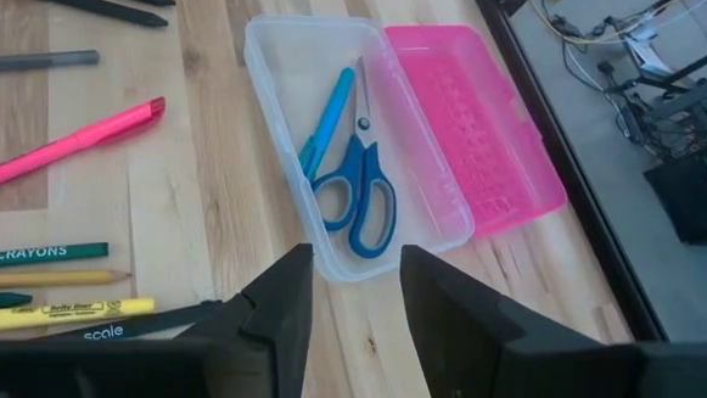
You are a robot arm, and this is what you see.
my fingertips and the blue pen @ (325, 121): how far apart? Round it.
22 centimeters
